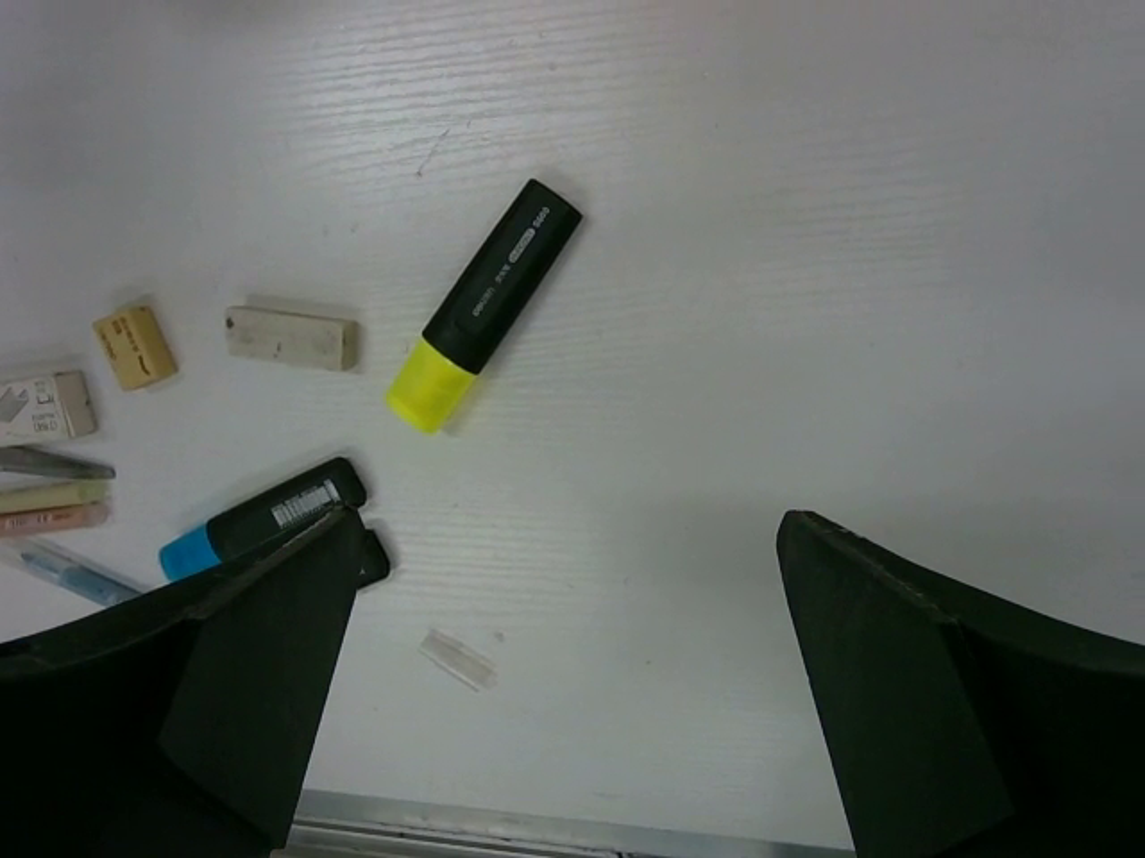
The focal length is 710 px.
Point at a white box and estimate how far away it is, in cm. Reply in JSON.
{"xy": [45, 410], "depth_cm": 31.4}
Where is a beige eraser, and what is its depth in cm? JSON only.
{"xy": [263, 335], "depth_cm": 28.8}
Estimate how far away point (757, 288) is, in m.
0.255
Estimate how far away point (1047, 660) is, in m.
0.067
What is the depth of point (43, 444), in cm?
33.7
